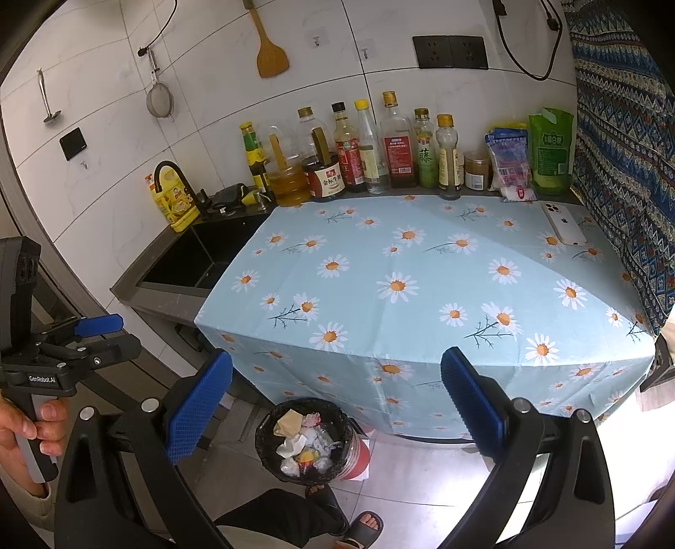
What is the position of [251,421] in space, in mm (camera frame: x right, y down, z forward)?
(-424, 716, 1132)

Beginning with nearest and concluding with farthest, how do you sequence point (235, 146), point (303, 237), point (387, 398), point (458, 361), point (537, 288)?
point (458, 361)
point (537, 288)
point (387, 398)
point (303, 237)
point (235, 146)

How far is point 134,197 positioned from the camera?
0.69 m

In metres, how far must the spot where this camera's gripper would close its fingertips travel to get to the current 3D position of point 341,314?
0.27

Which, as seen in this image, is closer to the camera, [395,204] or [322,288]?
[322,288]

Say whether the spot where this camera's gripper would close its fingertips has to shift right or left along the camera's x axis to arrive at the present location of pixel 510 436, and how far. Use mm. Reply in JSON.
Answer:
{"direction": "right", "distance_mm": 53}

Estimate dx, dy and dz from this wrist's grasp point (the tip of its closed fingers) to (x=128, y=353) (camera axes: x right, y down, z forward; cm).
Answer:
(-14.8, 1.5, 0.7)

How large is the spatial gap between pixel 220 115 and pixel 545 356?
39.24 inches

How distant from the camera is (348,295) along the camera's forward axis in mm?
418

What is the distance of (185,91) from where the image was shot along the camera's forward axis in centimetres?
60.0

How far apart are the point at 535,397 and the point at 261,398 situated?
1230mm

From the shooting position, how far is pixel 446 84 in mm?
440

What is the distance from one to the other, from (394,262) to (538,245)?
11.49 inches

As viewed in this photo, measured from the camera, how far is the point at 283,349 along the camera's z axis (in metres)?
0.41

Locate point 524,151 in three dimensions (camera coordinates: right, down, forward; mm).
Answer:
(455, -309, 439)

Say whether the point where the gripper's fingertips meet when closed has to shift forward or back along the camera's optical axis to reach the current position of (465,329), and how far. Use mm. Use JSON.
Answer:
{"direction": "forward", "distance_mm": 187}

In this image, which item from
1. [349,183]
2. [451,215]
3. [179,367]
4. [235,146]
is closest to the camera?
[451,215]

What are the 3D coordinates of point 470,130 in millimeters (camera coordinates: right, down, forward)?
(339, -373, 502)

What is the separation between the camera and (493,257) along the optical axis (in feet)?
1.28

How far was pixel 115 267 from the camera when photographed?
660 millimetres

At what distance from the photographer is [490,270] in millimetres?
374

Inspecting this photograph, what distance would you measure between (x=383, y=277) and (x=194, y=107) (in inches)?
33.11

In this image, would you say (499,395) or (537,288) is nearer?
(499,395)

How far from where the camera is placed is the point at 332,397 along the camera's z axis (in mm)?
547

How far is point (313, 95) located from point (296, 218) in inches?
13.68

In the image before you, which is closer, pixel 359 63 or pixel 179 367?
pixel 359 63

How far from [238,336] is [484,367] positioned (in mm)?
394
